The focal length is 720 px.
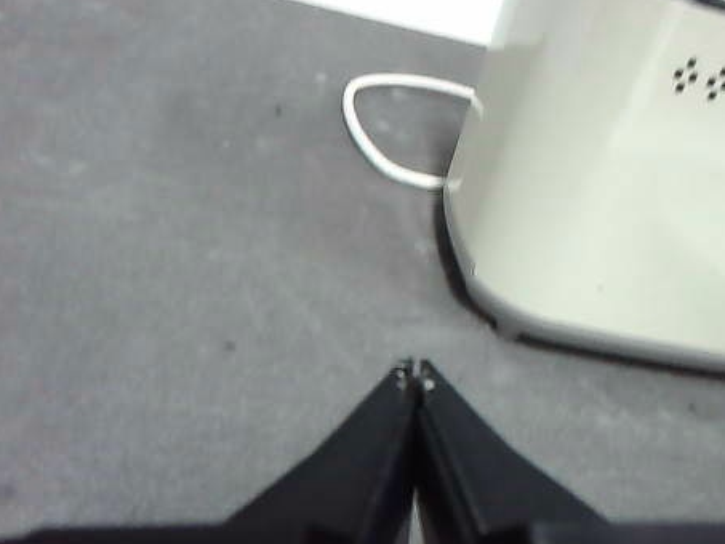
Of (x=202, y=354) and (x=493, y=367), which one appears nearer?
(x=202, y=354)

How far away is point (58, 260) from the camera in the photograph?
339mm

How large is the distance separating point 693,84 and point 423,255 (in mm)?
176

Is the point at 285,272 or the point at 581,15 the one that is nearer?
the point at 581,15

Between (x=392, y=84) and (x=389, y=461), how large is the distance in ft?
1.76

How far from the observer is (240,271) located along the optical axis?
1.175 ft

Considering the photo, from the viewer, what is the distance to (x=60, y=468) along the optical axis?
0.26 metres

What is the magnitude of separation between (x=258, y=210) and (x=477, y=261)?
0.13m

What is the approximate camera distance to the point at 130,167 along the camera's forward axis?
412mm

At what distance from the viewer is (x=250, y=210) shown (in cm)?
40.2

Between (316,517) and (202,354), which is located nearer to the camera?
(316,517)

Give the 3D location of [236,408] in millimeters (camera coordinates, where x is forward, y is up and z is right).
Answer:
(289, -53, -49)

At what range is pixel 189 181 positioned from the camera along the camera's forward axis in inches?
16.28

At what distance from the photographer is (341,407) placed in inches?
11.79

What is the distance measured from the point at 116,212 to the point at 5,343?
10.1cm

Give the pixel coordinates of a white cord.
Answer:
(368, 152)

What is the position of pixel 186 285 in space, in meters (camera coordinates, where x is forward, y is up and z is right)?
(0.342, -0.006, -0.081)

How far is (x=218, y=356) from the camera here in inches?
12.19
